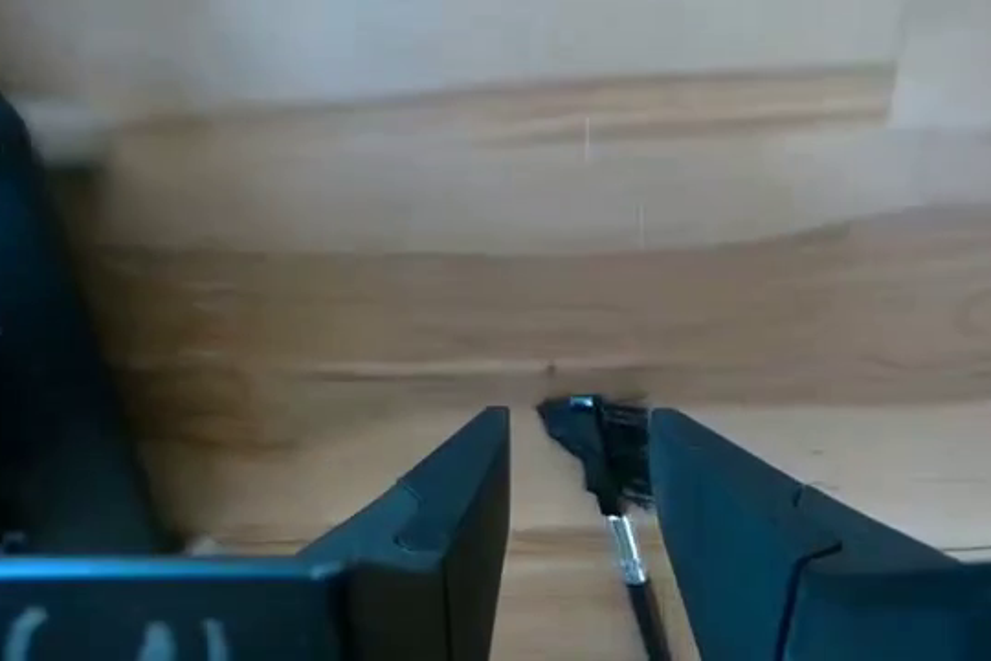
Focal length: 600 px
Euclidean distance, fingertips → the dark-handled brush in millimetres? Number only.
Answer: 22
